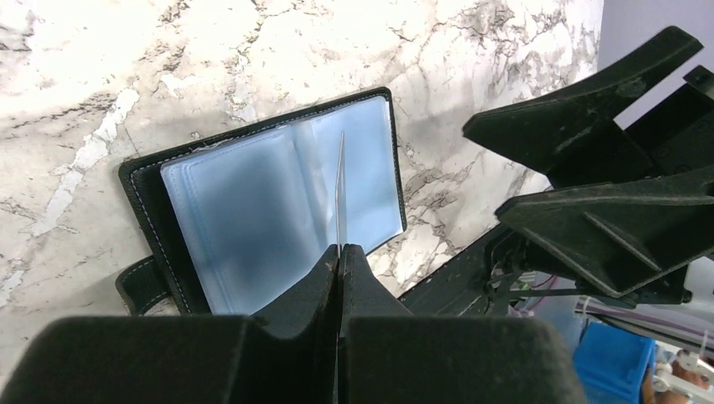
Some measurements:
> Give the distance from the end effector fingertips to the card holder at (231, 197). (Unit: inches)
2.3
